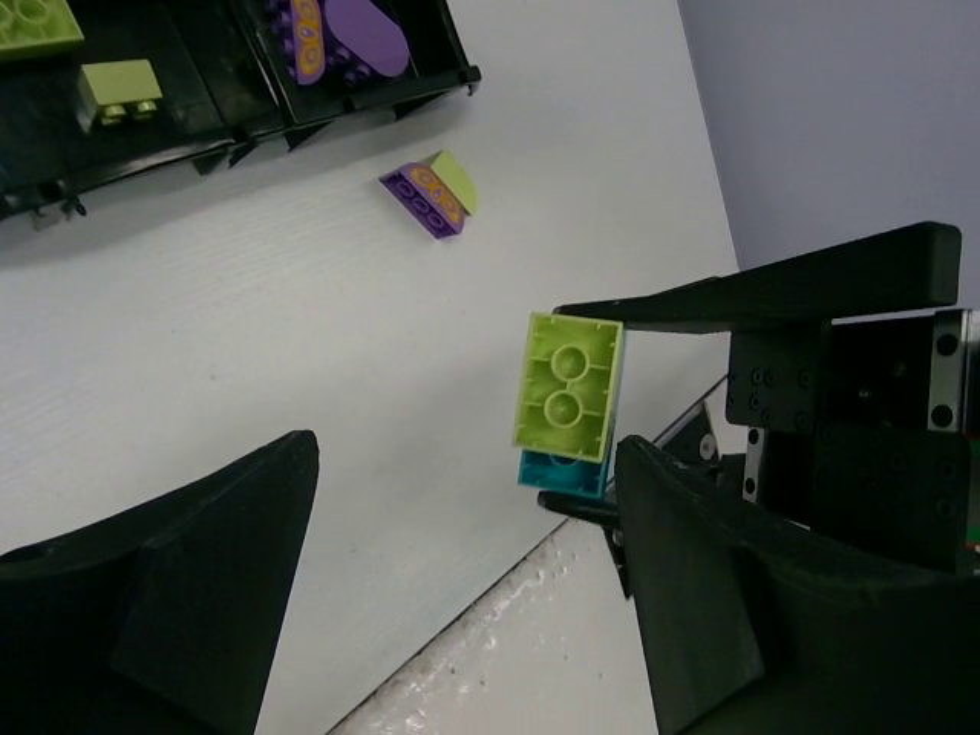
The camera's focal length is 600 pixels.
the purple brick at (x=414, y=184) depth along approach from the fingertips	28.2 cm
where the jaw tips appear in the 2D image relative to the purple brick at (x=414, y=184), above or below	below
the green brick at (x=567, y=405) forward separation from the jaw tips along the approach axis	4.1 cm
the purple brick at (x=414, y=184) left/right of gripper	left
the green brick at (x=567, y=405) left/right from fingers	right 3.4 cm
